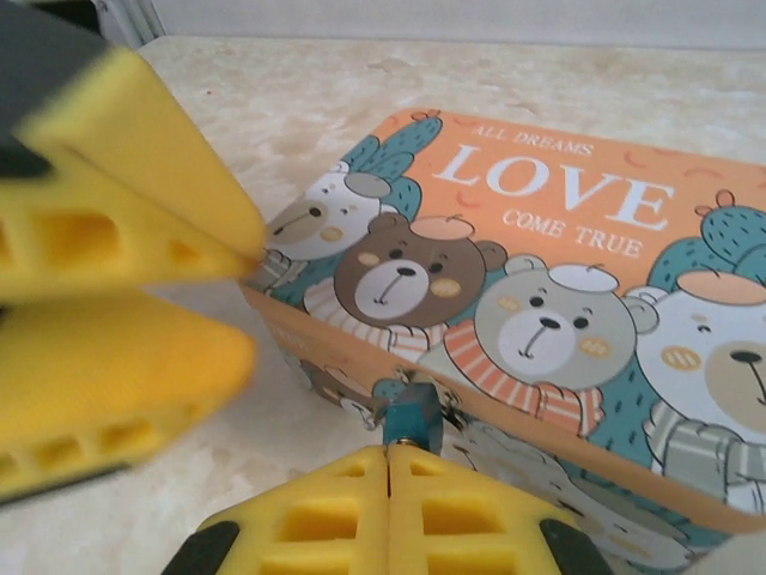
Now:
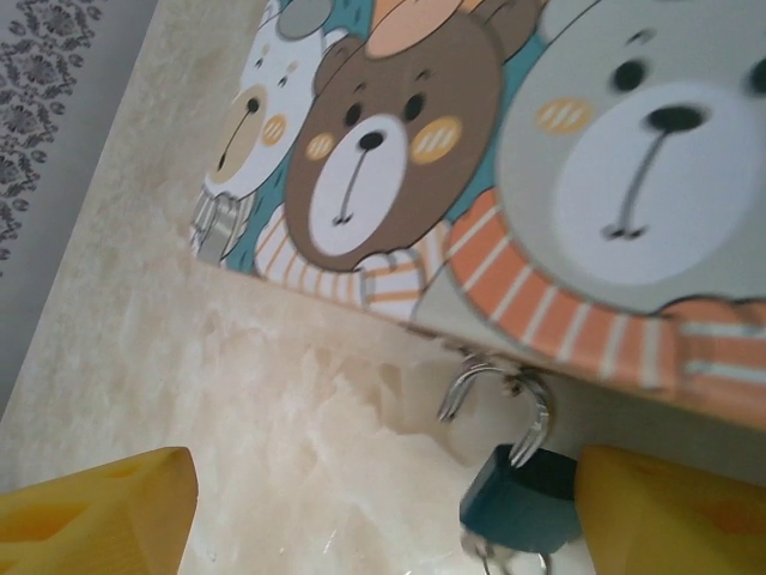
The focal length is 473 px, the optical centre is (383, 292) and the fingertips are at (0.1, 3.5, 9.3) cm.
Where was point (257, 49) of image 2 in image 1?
[325, 182]
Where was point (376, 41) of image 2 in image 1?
[417, 226]
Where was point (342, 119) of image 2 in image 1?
[388, 252]
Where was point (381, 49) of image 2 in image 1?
[420, 232]
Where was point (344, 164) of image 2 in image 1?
[385, 275]
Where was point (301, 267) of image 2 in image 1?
[343, 316]
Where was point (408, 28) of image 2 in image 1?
[438, 231]
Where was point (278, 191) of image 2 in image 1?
[330, 269]
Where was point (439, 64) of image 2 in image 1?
[454, 256]
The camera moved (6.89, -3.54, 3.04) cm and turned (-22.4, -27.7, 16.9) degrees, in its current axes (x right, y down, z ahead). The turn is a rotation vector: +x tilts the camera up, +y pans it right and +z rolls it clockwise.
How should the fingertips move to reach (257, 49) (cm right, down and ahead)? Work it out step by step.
Same point in image 1: (325, 182)
Lens distortion: small
Corrected for the turn = (325, 182) rotated by (22.4, 27.7, -16.9) degrees = (502, -67)
Parallax in x = 502 - 257 = 245 px
Pixels from centre = 502 - 383 = 119 px
Depth = (focal length · move right - pixels from centre · move ahead) / parallax = (473 · 6.89 - 119 · 3.04) / 245 = (3258.97 - 361.76) / 245 = 2897.21 / 245 = 11.8 cm
Right of the camera = (x - centre x) · depth / focal length = (257 - 383) · 11.8 / 473 = -3.1 cm
Down from the camera = (y - centre y) · depth / focal length = (49 - 292) · 11.8 / 473 = -6.1 cm
From the fingertips = (right, down, depth) - fingertips = (-3.1, -6.1, 11.8) - (0.1, 3.5, 9.3) = (-3.2, -9.6, 2.5) cm
Between the fingers? no
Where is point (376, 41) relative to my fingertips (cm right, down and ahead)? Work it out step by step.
Same point in image 1: (417, 226)
Lens distortion: small
Corrected for the turn = (417, 226) rotated by (22.4, 27.7, -16.9) degrees = (640, -71)
Parallax in x = 640 - 376 = 264 px
Pixels from centre = 640 - 383 = 257 px
Depth = (focal length · move right - pixels from centre · move ahead) / parallax = (473 · 6.89 - 257 · 3.04) / 264 = (3258.97 - 781.28) / 264 = 2477.69 / 264 = 9.4 cm
Right of the camera = (x - centre x) · depth / focal length = (376 - 383) · 9.4 / 473 = -0.1 cm
Down from the camera = (y - centre y) · depth / focal length = (41 - 292) · 9.4 / 473 = -5.0 cm
From the fingertips = (right, down, depth) - fingertips = (-0.1, -5.0, 9.4) - (0.1, 3.5, 9.3) = (-0.2, -8.5, 0.1) cm
Between the fingers? no
